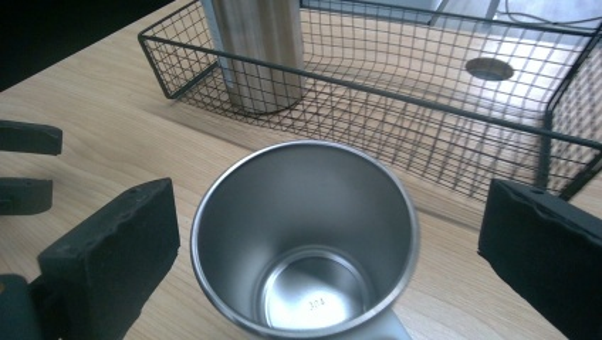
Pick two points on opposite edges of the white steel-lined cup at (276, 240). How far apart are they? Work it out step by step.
Physical size ≈ 8.4 cm
Endpoints: (190, 240), (418, 240)
Size in the image = 418 − 190 = 228 px
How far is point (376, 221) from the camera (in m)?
0.146
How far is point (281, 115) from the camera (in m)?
0.323
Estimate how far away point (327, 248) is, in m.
0.179
